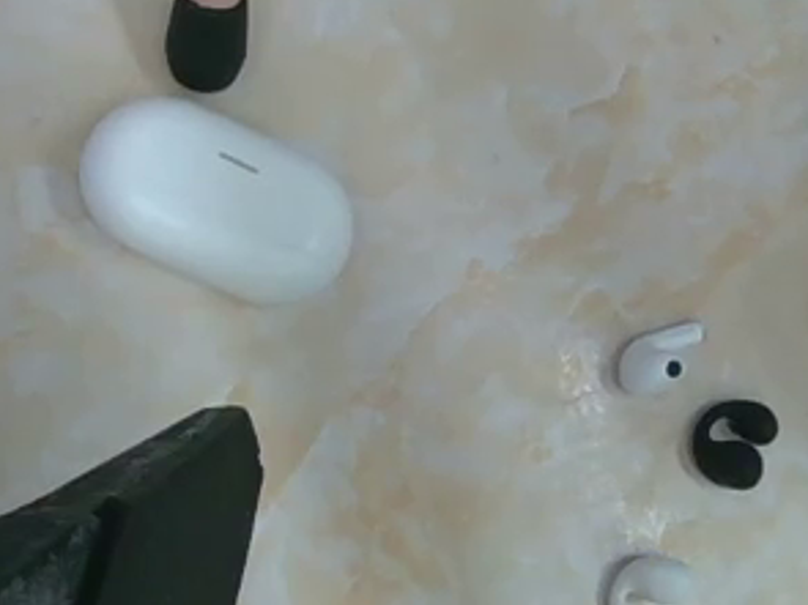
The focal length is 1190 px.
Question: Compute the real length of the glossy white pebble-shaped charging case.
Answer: Around 66mm long.

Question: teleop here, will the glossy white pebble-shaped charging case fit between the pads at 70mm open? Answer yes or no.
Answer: Yes

